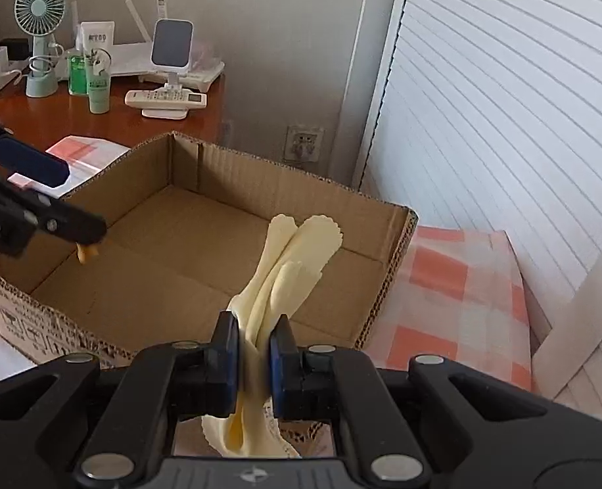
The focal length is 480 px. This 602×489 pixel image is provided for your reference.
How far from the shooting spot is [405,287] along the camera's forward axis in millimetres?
447

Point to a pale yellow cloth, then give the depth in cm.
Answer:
[297,261], 14.2 cm

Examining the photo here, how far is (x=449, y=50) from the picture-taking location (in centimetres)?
69.7

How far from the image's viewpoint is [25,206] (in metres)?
0.182

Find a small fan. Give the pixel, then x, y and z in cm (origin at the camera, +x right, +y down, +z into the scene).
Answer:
(42,24), at (-44.4, -38.0, 70.4)

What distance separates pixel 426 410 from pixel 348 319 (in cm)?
30.8

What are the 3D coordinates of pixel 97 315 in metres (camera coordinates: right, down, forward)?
(-0.153, 0.055, 0.347)

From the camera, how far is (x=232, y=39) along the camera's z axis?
3.155 ft

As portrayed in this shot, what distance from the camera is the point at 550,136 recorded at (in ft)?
1.518

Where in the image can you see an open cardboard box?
(21, 310)

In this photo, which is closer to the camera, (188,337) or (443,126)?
(188,337)

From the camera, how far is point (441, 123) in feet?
2.376

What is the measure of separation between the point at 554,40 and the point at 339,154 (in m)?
0.731

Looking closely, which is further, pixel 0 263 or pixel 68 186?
pixel 68 186

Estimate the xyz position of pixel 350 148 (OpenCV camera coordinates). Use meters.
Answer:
(0.118, -0.224, 1.135)

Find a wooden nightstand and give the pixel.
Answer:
[205, 90]

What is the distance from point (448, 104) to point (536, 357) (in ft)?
1.422

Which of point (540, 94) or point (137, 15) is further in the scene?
point (137, 15)

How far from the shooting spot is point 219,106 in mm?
833

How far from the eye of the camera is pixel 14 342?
314 mm

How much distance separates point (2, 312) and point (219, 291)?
17.2cm
